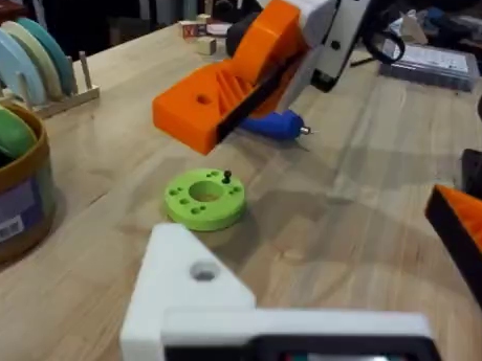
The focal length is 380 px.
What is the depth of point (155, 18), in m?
2.897
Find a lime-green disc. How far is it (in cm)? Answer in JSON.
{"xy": [204, 197], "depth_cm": 43.2}
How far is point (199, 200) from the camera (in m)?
0.428
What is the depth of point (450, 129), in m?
0.633
